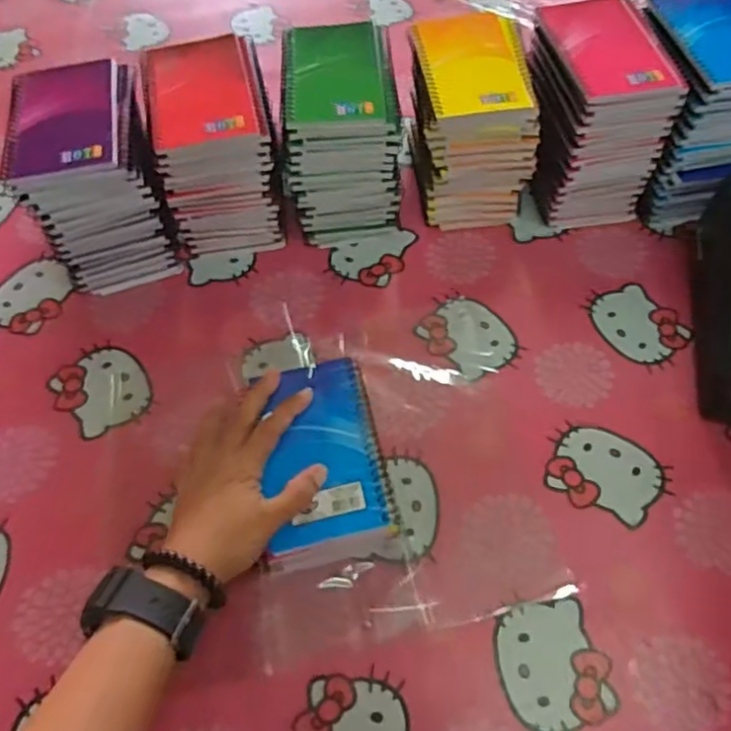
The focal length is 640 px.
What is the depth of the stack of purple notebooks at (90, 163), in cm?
57.9
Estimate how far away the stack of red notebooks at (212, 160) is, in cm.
59.5
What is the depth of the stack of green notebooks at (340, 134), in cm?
60.5
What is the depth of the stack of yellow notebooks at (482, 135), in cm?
62.2
